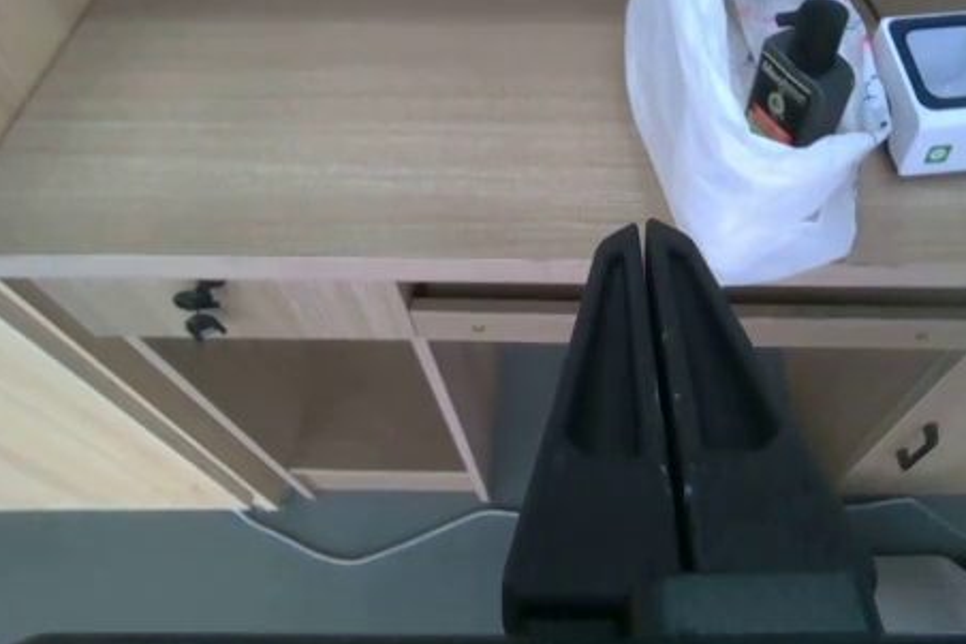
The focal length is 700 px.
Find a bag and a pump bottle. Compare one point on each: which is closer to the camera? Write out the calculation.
Bag: at (712, 159), depth ~ 41.3 cm
Pump bottle: at (800, 73), depth ~ 46.8 cm
Depths: 41.3 < 46.8
Closer to the camera: bag
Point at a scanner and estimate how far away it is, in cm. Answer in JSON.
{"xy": [952, 88], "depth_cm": 52.0}
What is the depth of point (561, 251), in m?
0.509
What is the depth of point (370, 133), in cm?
56.8
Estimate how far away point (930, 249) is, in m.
0.510
